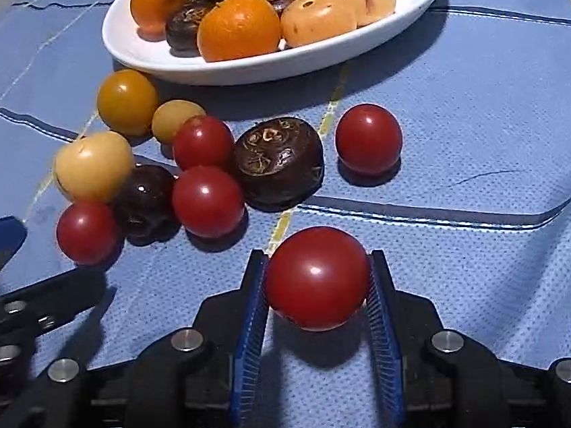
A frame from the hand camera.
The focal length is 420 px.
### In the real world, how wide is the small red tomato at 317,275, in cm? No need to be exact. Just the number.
3

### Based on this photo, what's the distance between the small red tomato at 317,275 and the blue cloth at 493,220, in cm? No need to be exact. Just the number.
9

